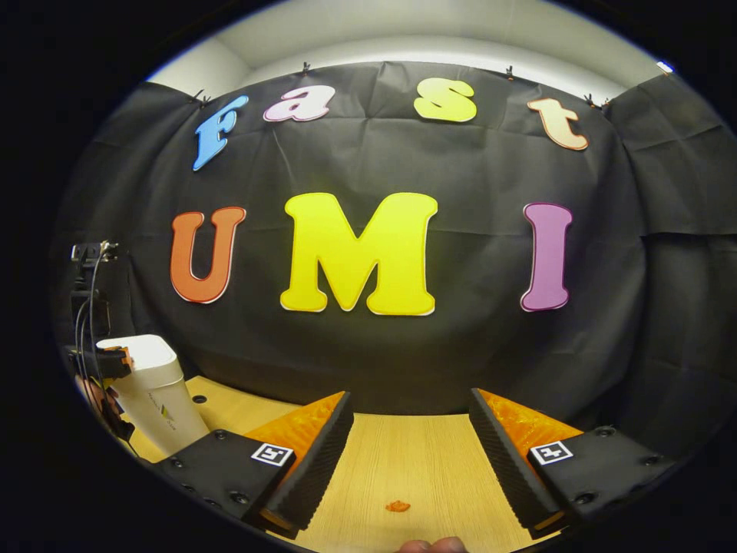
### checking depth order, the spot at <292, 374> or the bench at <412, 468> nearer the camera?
The bench at <412, 468>.

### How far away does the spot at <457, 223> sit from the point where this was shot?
52.1 centimetres.

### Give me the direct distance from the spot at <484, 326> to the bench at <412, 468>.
41.8 centimetres.

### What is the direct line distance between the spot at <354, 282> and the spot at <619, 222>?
85.3 centimetres.

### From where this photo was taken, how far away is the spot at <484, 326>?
51.3 centimetres.

